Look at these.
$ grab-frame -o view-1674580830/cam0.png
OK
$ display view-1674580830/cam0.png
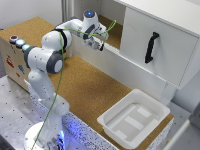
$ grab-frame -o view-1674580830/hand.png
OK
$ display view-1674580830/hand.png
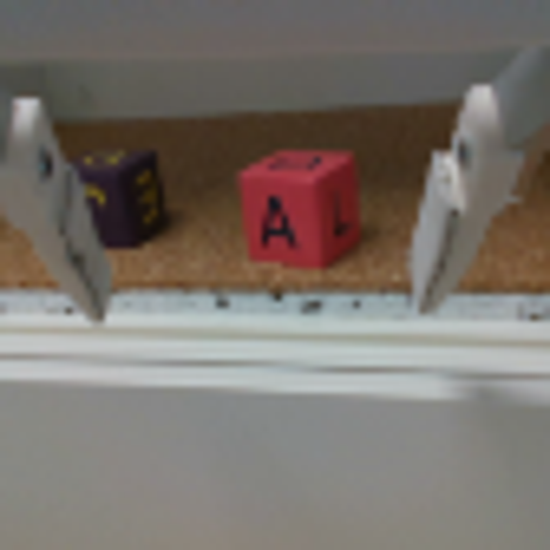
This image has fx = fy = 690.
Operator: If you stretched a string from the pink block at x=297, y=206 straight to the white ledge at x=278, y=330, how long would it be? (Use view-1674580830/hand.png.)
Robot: ~46 millimeters.
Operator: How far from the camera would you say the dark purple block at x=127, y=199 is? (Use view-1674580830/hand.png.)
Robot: ~292 millimeters.
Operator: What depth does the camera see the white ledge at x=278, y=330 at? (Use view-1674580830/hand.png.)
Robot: ~245 millimeters.
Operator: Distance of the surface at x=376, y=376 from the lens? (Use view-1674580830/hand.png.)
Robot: ~214 millimeters.
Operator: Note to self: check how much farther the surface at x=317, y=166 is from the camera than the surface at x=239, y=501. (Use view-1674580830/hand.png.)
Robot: ~39 millimeters.
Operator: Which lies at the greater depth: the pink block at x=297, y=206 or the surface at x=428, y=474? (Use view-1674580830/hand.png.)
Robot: The pink block at x=297, y=206.
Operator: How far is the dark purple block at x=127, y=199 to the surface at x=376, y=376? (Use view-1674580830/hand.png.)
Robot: ~138 millimeters.
